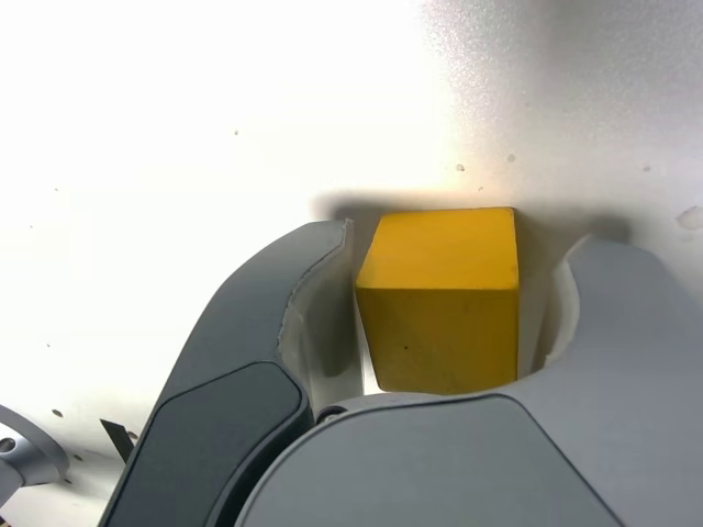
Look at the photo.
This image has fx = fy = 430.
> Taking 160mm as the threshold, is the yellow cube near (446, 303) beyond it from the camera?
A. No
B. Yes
A. No
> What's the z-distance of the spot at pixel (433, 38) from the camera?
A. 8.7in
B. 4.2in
B. 4.2in
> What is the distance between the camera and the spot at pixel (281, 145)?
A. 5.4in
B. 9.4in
A. 5.4in
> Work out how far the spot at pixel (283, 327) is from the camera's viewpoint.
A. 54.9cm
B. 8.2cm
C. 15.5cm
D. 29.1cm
B. 8.2cm
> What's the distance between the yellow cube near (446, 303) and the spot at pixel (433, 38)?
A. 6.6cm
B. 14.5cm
A. 6.6cm
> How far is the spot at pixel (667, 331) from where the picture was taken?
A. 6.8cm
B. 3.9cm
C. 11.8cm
A. 6.8cm
